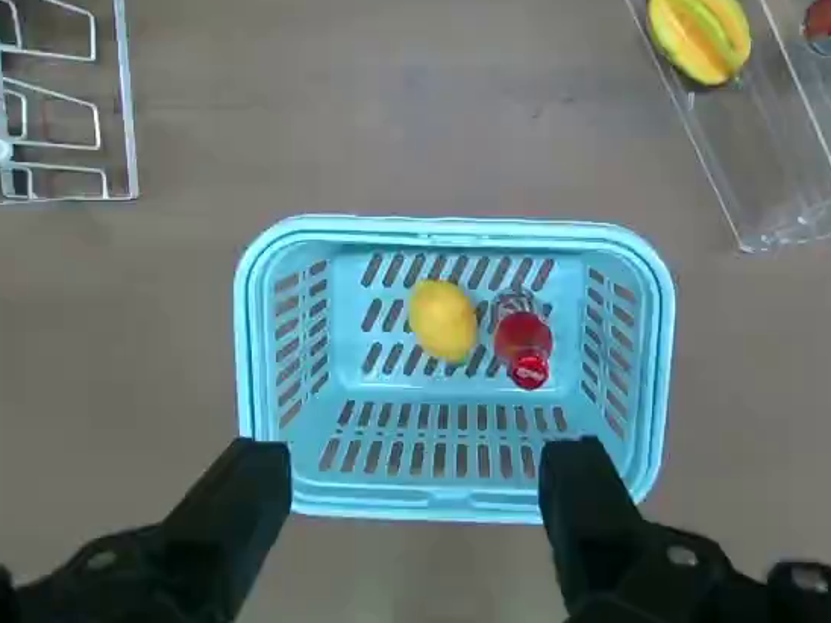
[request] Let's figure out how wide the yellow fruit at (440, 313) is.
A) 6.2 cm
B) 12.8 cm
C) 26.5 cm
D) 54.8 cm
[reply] A
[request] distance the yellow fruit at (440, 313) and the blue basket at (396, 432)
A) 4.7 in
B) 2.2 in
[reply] A
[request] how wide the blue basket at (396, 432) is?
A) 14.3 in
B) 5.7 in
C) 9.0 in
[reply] C
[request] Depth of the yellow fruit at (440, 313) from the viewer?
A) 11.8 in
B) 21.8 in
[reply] B
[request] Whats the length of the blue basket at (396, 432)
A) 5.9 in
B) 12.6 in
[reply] B
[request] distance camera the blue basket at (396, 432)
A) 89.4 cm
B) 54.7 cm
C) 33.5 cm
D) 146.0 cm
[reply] B
